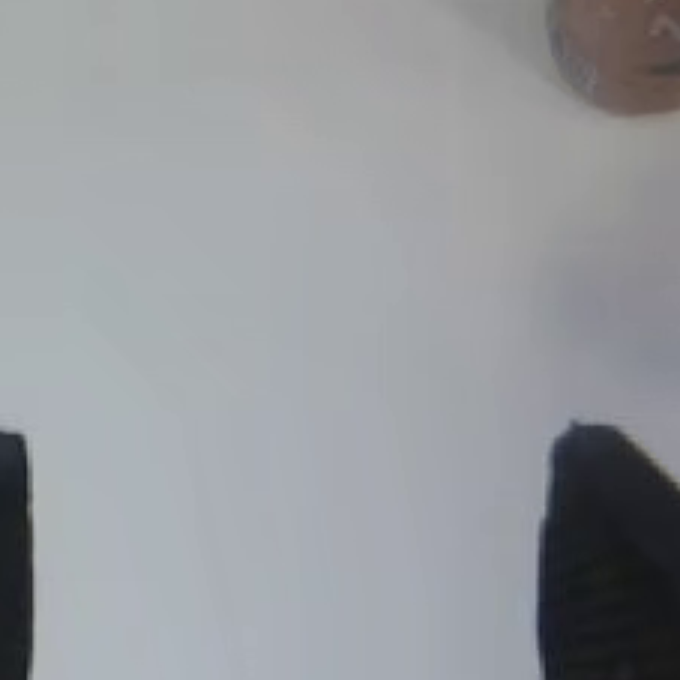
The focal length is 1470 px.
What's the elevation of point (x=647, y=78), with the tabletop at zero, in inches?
1.3 inches
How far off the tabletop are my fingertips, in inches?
10.7 inches
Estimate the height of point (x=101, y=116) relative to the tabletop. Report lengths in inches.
0.0 inches
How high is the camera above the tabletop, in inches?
15.6 inches
